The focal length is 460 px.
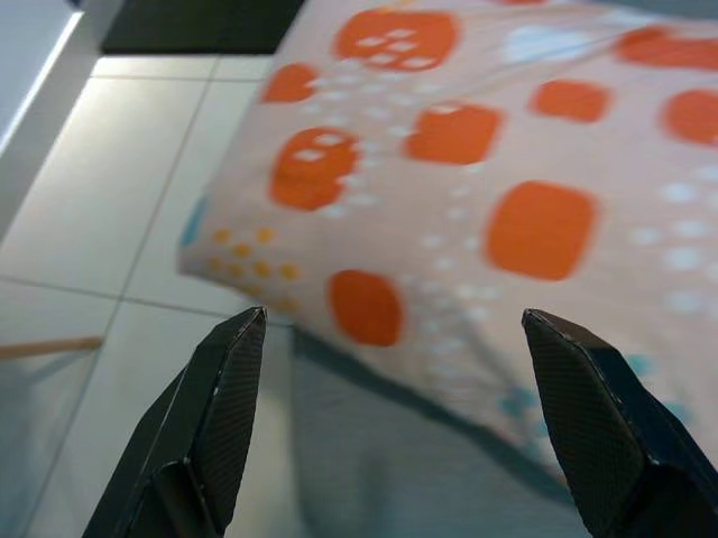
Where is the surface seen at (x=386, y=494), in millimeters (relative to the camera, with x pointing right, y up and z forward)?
(22, -195, 385)

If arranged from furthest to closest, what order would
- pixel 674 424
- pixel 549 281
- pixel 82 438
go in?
1. pixel 82 438
2. pixel 549 281
3. pixel 674 424

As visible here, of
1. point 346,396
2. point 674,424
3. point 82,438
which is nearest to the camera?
point 674,424

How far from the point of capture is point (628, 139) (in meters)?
0.266

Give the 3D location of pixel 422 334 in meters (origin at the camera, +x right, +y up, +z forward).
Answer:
(0.043, -0.047, 0.312)

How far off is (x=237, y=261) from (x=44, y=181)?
3.046 ft

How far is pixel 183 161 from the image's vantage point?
0.986 meters

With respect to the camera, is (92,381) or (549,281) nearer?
(549,281)

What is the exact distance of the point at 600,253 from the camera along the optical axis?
0.259 metres

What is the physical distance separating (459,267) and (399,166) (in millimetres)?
77

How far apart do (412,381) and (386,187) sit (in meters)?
0.142

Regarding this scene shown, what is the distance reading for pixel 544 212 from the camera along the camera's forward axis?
0.271m

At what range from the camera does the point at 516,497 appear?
0.365 m

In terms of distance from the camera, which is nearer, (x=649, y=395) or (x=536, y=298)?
(x=649, y=395)

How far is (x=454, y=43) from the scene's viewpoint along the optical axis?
1.015 ft

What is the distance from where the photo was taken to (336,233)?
0.323m

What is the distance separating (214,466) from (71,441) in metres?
0.972

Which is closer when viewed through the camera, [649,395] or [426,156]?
[649,395]

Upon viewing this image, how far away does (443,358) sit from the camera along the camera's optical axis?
1.014 ft

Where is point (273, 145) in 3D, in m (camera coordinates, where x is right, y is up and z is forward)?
(-0.064, 0.089, 0.334)

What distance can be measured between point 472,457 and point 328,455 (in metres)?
0.126

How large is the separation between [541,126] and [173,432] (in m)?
0.275

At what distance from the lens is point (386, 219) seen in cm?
30.6
